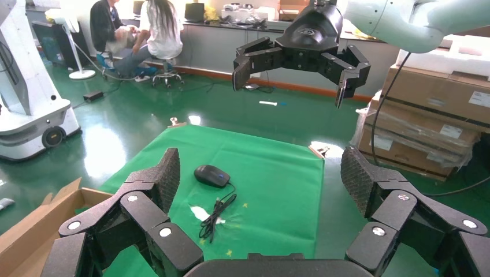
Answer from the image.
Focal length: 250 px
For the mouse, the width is 2.2 in.
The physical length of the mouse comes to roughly 4.0 in.
